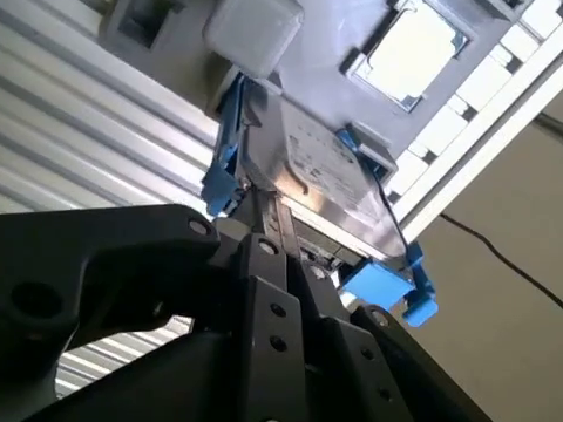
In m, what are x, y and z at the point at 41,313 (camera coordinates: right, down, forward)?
(-0.039, 0.017, 0.072)

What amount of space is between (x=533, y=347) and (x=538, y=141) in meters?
0.82

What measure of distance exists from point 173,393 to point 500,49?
32.3cm

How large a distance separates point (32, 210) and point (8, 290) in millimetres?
323

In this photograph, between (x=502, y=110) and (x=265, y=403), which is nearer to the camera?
(x=265, y=403)

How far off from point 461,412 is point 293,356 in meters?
0.04

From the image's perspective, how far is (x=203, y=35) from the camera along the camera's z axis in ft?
0.63

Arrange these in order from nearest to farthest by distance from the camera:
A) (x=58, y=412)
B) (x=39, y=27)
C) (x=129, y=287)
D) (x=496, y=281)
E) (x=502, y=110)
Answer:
(x=58, y=412), (x=129, y=287), (x=39, y=27), (x=502, y=110), (x=496, y=281)

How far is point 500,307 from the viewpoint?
1583 mm

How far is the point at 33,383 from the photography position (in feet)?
0.22

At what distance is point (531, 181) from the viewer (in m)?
1.33

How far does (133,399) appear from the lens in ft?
0.22

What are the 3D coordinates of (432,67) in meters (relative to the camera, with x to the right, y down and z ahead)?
(0.094, -0.090, 0.303)

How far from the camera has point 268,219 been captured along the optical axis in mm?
144

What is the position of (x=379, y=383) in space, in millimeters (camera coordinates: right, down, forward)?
(18, 32, 87)

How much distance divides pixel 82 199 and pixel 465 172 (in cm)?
29.1

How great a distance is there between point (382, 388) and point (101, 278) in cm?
5.7

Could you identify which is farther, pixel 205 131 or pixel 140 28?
pixel 205 131

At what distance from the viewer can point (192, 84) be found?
1.021ft

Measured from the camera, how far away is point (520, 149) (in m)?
1.28

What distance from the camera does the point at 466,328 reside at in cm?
162.1

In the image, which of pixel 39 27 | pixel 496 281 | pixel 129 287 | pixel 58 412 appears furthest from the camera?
pixel 496 281

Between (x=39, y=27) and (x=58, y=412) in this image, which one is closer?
(x=58, y=412)
